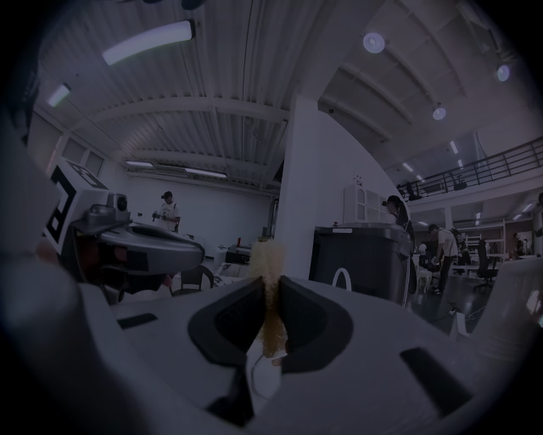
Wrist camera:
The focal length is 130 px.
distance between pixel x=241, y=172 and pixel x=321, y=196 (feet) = 9
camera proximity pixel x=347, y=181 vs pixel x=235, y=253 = pixel x=235, y=253
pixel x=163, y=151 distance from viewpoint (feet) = 9
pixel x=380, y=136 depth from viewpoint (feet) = 14
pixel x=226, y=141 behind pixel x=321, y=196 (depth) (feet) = 1
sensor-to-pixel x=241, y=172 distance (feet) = 12
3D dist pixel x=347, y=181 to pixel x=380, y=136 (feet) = 17
